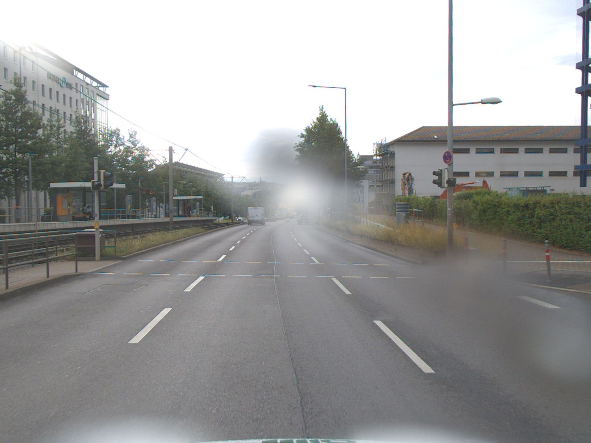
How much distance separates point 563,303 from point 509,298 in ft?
3.04

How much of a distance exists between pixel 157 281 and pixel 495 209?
23.0m

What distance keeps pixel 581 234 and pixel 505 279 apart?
10296 millimetres

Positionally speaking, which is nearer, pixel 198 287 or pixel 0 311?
pixel 0 311

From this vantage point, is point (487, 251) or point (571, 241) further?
point (571, 241)

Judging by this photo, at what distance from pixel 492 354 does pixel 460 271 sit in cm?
1012

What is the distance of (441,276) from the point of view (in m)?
15.3

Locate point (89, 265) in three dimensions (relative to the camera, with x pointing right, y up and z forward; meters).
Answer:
(-5.93, -1.21, 17.02)

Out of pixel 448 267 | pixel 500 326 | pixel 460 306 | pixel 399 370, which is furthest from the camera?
pixel 448 267

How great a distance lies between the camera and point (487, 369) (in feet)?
20.0

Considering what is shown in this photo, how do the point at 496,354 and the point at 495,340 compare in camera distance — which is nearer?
the point at 496,354

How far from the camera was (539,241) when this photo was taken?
88.2 ft

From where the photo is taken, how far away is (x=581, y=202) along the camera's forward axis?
75.4 feet

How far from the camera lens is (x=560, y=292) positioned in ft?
40.4

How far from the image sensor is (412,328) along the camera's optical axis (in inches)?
327

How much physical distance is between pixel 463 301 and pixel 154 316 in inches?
225

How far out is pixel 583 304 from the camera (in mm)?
10694

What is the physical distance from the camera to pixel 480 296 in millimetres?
11583

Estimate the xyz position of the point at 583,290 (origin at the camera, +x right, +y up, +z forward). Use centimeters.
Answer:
(590, -135, 1242)

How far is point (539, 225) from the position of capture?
2698cm

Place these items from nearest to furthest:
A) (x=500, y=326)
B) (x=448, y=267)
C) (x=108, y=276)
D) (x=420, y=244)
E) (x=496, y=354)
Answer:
(x=496, y=354), (x=500, y=326), (x=108, y=276), (x=448, y=267), (x=420, y=244)

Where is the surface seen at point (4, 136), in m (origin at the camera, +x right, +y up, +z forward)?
(-29.29, 8.11, 59.11)

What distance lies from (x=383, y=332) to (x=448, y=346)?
1011 mm
